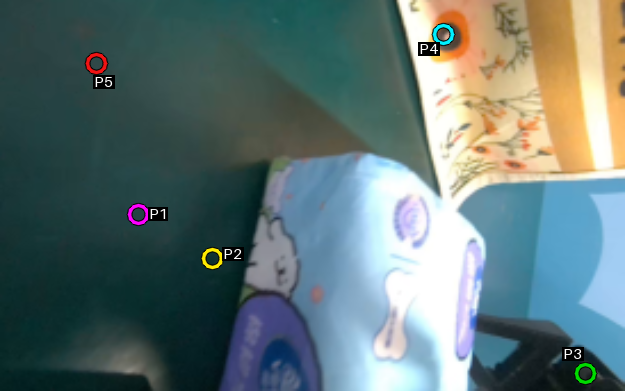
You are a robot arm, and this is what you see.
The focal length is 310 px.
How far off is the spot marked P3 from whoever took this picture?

183 millimeters

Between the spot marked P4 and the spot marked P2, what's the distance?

170 millimeters

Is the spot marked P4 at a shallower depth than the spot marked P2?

no

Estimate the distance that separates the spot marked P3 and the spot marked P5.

274 millimeters

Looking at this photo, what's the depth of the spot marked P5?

78 millimeters

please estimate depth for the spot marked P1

87 millimeters

